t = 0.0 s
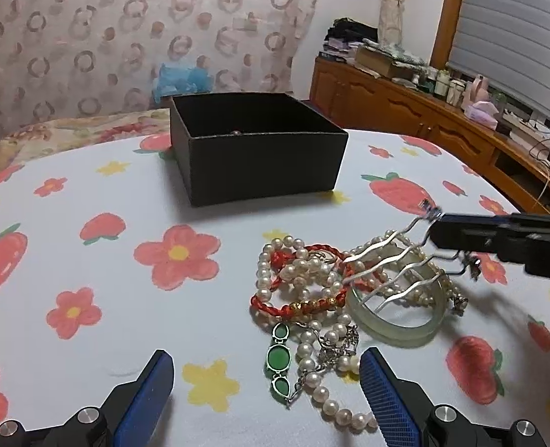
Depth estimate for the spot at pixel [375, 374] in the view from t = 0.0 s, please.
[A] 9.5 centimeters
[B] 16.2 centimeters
A
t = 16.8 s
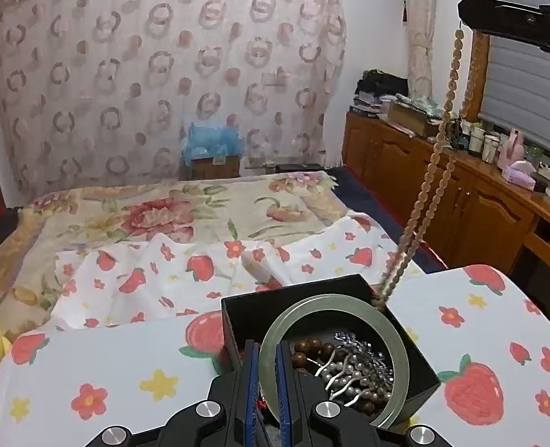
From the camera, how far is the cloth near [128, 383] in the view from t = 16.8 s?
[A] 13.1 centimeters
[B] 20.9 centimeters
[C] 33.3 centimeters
B
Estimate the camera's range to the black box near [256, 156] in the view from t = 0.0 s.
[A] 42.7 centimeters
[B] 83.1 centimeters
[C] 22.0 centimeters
C
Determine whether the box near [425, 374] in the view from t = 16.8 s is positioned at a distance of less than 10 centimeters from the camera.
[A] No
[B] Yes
A
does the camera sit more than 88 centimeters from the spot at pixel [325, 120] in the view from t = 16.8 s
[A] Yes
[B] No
A
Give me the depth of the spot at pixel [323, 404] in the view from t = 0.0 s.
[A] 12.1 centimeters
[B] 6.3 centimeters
A
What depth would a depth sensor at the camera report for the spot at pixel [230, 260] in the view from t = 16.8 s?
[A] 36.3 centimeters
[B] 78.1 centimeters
B
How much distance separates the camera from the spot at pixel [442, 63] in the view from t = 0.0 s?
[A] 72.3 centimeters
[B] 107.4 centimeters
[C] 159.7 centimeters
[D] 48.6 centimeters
C
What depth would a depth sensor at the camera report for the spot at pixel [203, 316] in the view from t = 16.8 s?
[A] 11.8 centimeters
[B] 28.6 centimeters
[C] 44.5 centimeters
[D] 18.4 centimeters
B
